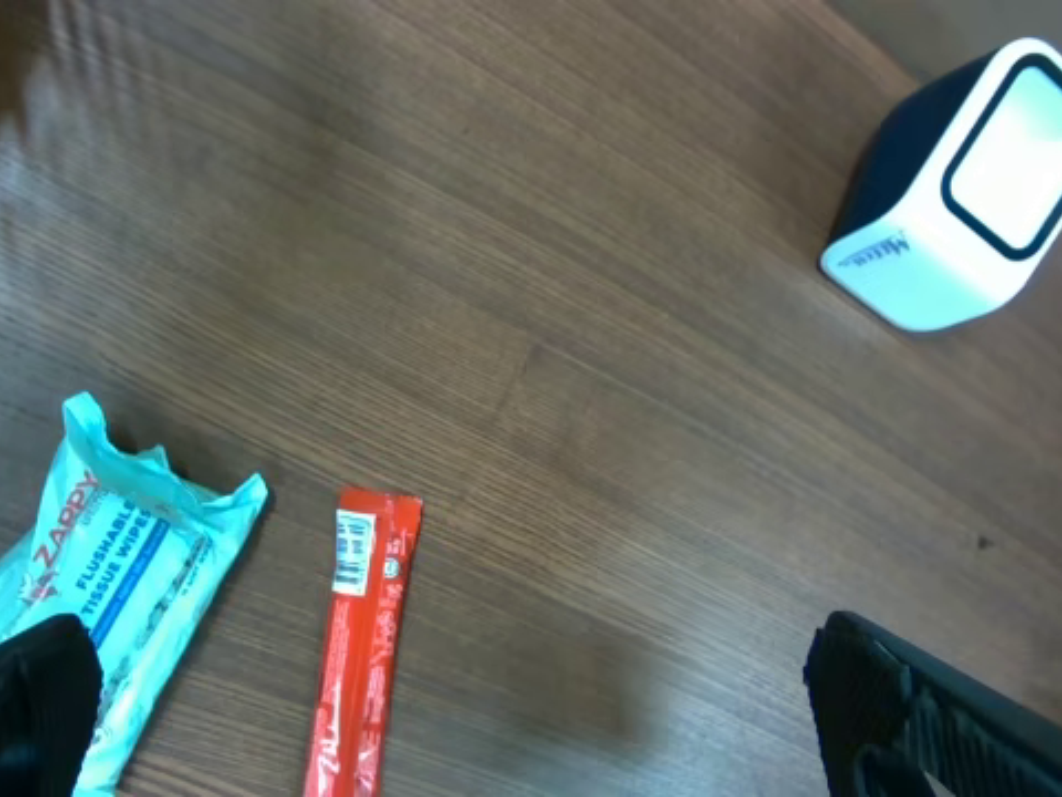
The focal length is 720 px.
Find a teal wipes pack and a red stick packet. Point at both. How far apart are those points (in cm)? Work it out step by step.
Teal wipes pack: pixel (125, 556), depth ≈ 24.1 cm
Red stick packet: pixel (379, 519), depth ≈ 29.7 cm
Difference in the image plane ≈ 8.0 cm
Depth difference = 29.7 − 24.1 = 5.6 cm
Straight-line distance = √(difference in the image plane² + depth difference²) = √(8.0² + 5.6²) = 9.8 cm
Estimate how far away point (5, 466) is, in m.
0.261
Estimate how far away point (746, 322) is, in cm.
38.1
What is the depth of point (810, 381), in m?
0.392
